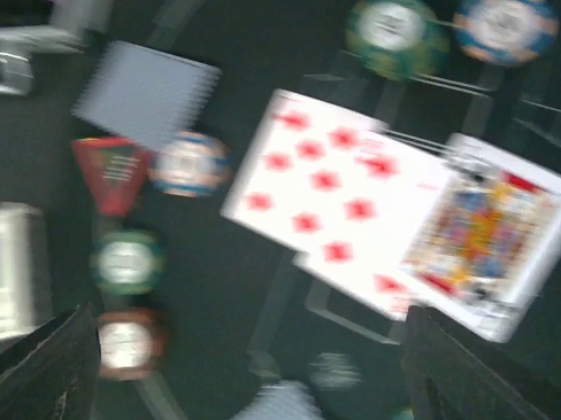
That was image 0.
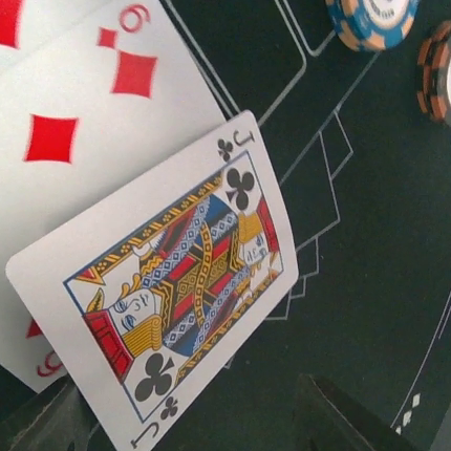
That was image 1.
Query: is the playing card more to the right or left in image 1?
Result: Left.
